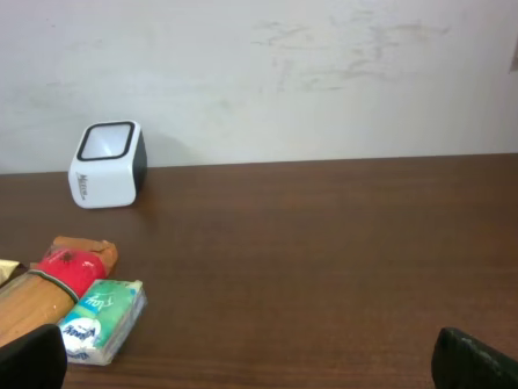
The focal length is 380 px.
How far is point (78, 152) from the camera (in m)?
0.54
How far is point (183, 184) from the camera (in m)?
0.59
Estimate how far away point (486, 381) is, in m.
0.07
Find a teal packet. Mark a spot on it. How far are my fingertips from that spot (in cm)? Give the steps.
Where the fingertips would meet: at (246, 345), depth ~ 9.5 cm
Teal packet: at (100, 321), depth ~ 30.4 cm
Forward = object depth - fingertip depth = 30.4 - 9.5 = 20.9 cm
Right of the fingertips ~ -11.9 cm
Down from the fingertips ~ 5.7 cm
Straight-line distance = sqrt(forward**2 + right**2 + down**2) = sqrt(20.9**2 + (-11.9)**2 + 5.7**2) = 24.7 cm
